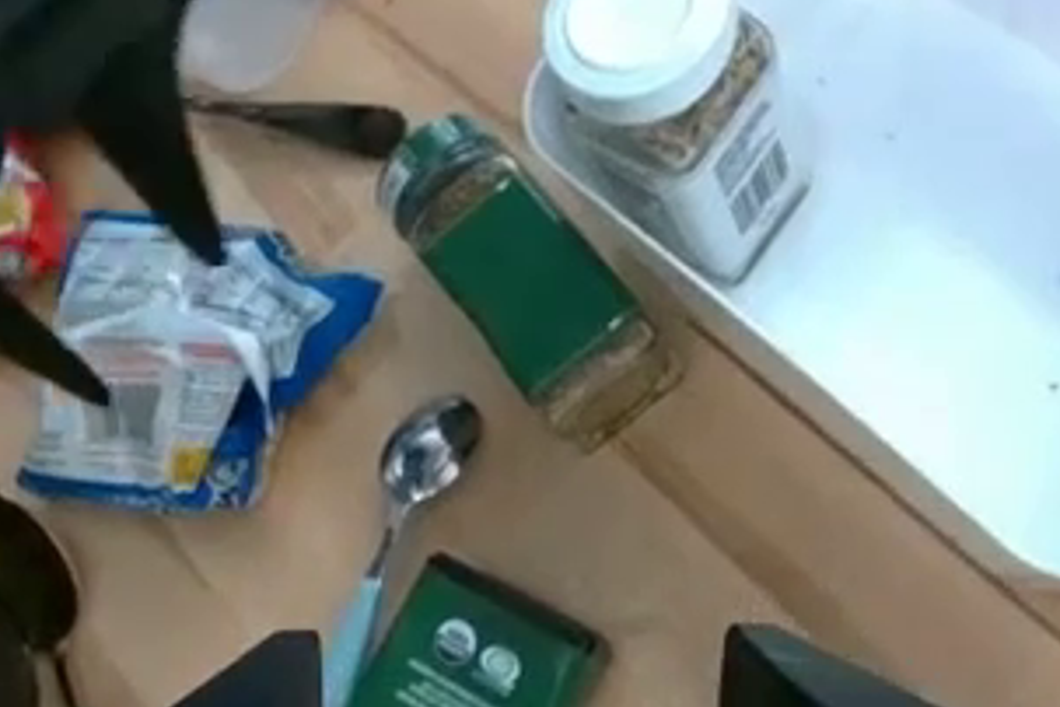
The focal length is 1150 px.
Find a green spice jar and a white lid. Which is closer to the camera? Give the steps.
Green spice jar: pixel (530, 320), depth ~ 33.0 cm
White lid: pixel (673, 85), depth ~ 25.6 cm
Compare the depths: 25.6 < 33.0
Closer: white lid
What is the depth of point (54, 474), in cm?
40.2
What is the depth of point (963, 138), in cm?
33.4
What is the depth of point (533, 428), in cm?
36.9
